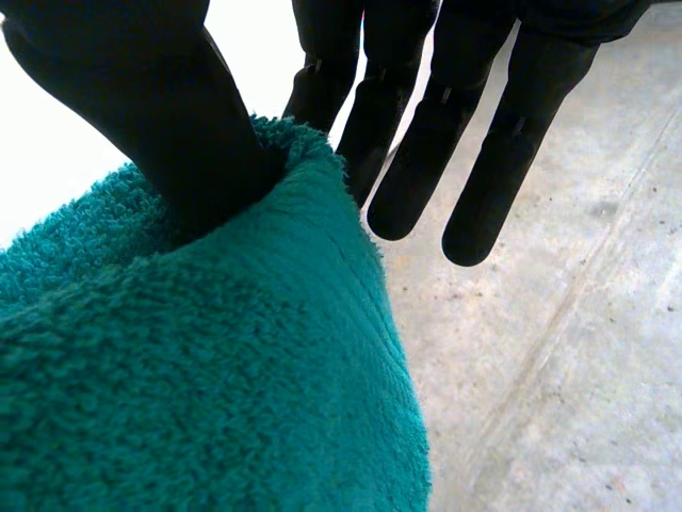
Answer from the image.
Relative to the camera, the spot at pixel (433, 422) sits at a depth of 56.2 centimeters.
